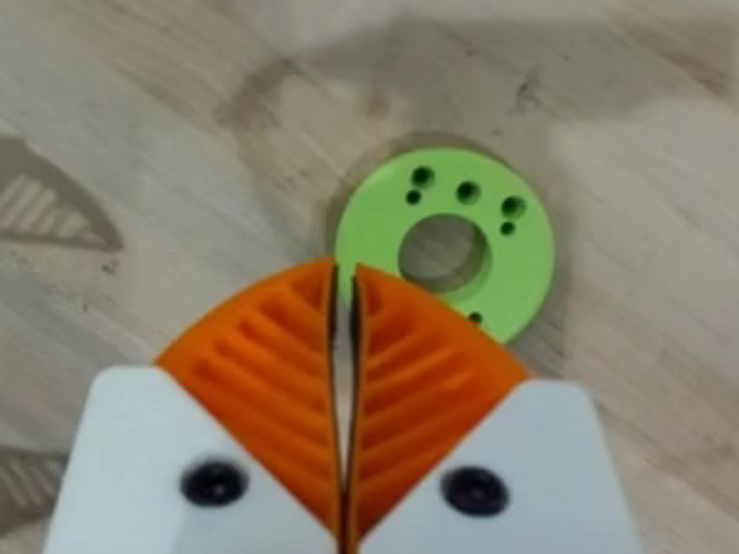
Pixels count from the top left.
Q1. I'm trying to figure out if the surface at (48, 500) or the surface at (582, 485) is closer to the camera. Which? Format: JSON
A1. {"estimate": "surface at (582, 485)"}

Q2. How far are the surface at (127, 320) and the surface at (48, 500) from each other? (Unit: inches) Format: JSON
A2. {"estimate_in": 3.8}

Q3. Q: distance between the surface at (456, 169) and the surface at (582, 485)? (Unit: inches) Format: JSON
A3. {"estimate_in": 9.7}

Q4. How far from the camera would you say the surface at (656, 325) is? (Unit: inches) Format: JSON
A4. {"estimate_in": 15.6}

Q5. How far does the camera sit from the surface at (569, 218)? (Unit: inches) Format: JSON
A5. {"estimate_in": 15.1}

Q6. Tell me how far into the scene the surface at (456, 169) sits, measured from the camera. (Unit: inches) Format: JSON
A6. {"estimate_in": 14.1}

Q7. the depth at the surface at (127, 320)? (Unit: inches) Format: JSON
A7. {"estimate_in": 15.3}

